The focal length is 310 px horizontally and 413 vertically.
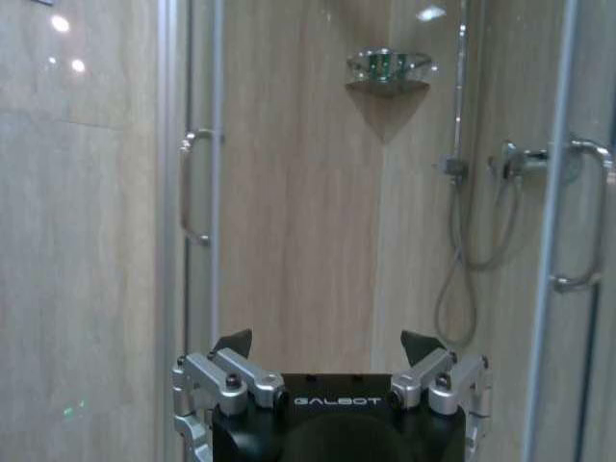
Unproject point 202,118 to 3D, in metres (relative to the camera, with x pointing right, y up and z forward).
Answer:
(-0.195, 0.155, 0.552)

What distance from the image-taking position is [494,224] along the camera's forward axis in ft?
2.928

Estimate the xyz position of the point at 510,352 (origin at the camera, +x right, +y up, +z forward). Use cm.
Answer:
(53.8, -23.8, 85.3)

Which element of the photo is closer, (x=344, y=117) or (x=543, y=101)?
(x=543, y=101)

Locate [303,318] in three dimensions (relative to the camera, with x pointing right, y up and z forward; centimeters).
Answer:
(-3.4, -22.7, 116.2)

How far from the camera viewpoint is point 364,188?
1249mm

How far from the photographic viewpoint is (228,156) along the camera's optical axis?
93.4 cm

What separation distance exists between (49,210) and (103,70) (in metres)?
0.297

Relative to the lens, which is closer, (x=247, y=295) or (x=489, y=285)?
(x=489, y=285)

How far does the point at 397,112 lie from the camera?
121.8cm

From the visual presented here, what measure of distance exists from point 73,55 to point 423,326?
117.7 cm

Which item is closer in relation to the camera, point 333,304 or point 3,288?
point 3,288

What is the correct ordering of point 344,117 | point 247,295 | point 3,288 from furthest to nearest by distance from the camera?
point 344,117, point 247,295, point 3,288

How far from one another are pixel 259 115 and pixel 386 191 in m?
0.551

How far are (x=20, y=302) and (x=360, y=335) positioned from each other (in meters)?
1.074

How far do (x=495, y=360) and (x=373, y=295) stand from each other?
1.632 feet

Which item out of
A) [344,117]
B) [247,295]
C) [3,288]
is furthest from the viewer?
[344,117]

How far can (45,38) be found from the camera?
0.748m

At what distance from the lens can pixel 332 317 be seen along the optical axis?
1.224 m

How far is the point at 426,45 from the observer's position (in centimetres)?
110.4

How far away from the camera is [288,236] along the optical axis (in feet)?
3.634

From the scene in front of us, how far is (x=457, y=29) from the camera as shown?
1004 mm

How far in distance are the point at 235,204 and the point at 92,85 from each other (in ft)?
1.428
